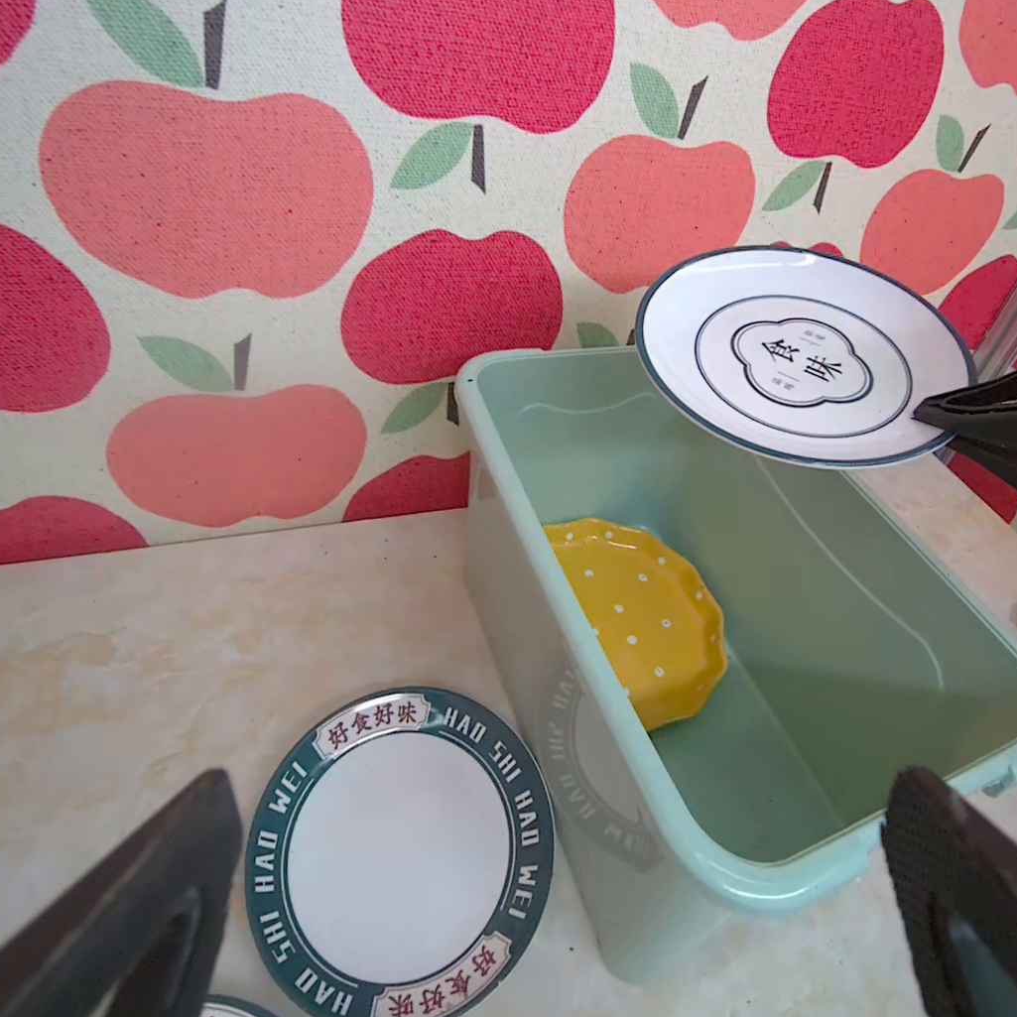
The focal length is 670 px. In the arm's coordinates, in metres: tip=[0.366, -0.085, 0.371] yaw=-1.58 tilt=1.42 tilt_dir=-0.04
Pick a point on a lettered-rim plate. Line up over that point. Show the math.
Lettered-rim plate: pixel (399, 850)
Where the gripper would land: below the image
Error right in the image ≈ -0.037 m
Error up in the image ≈ 0.146 m
Image right, in the arm's axes = (cos(yaw), sin(yaw)) = (cos(-1.58), sin(-1.58)) = (-0.009, -1.000)
Image up, in the arm's axes = (-sin(yaw), cos(yaw)) = (1.000, -0.009)
Move = error right × image right + error up × image up = -0.037 × (-0.009, -1.000) + 0.146 × (1.000, -0.009) = (0.146, 0.036) m
New position = tip + move = (0.366, -0.085) + (0.146, 0.036) = (0.512, -0.049) m
Length of the move = √(0.146² + 0.036²) = 0.150 m
Lined up before the move (within 0.02 m)? 0.150 ≥ 0.02, so no
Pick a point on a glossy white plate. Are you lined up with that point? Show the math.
Glossy white plate: pixel (801, 357)
Where the gripper would land: below the image
Error right in the image ≈ 0.151 m
Error up in the image ≈ 0.273 m
Image right, in the arm's axes = (cos(yaw), sin(yaw)) = (cos(-1.58), sin(-1.58)) = (-0.009, -1.000)
Image up, in the arm's axes = (-sin(yaw), cos(yaw)) = (1.000, -0.009)
Move = error right × image right + error up × image up = 0.151 × (-0.009, -1.000) + 0.273 × (1.000, -0.009) = (0.272, -0.153) m
New position = tip + move = (0.366, -0.085) + (0.272, -0.153) = (0.638, -0.238) m
Length of the move = √(0.272² + (-0.153)²) = 0.312 m
Lined up (within 0.02 m)? 0.312 ≥ 0.02, so no
